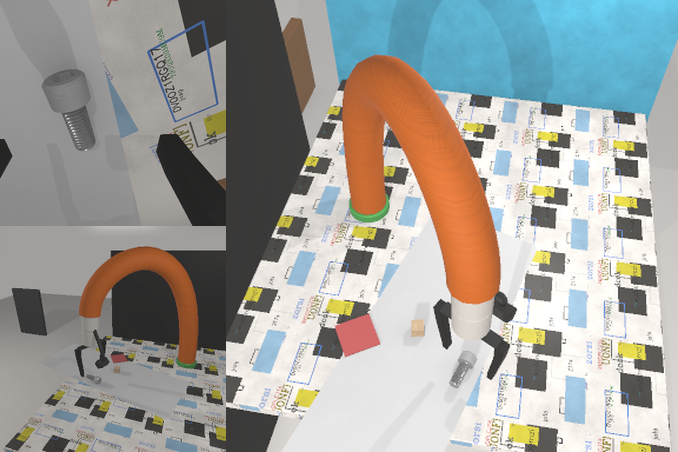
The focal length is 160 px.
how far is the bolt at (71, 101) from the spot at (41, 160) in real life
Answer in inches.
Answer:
4.3 inches
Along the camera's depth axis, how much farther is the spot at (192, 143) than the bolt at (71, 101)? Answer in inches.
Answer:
3.2 inches
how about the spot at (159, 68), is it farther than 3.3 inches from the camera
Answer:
Yes
